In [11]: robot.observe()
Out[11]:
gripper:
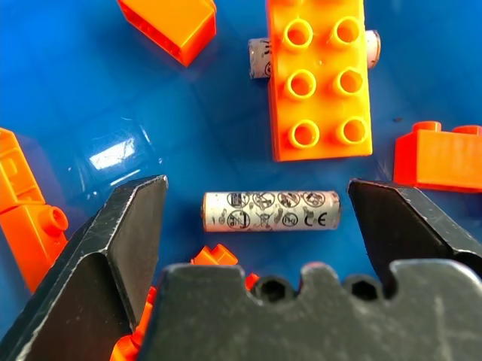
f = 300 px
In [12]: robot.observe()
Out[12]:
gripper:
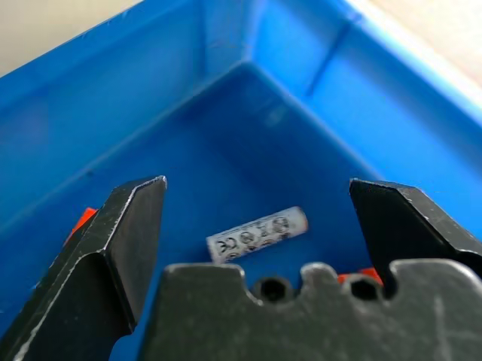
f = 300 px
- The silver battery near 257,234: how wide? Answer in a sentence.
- I'd put it at 1.6 centimeters.
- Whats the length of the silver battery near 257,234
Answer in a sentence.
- It measures roughly 6.0 centimeters.
